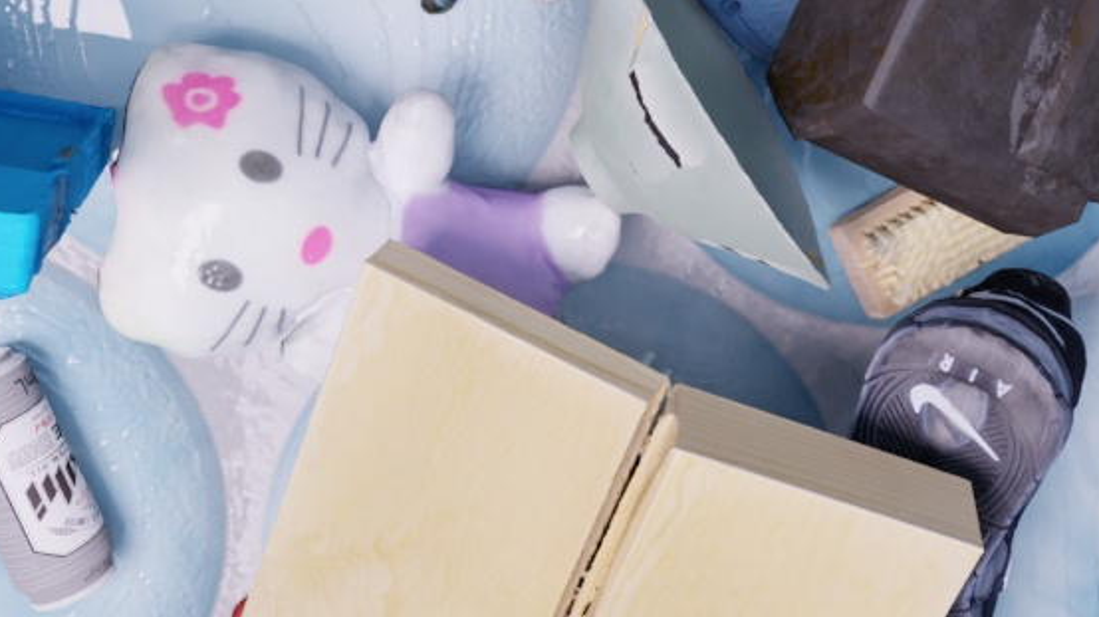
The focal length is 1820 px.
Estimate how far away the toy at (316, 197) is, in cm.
76.0
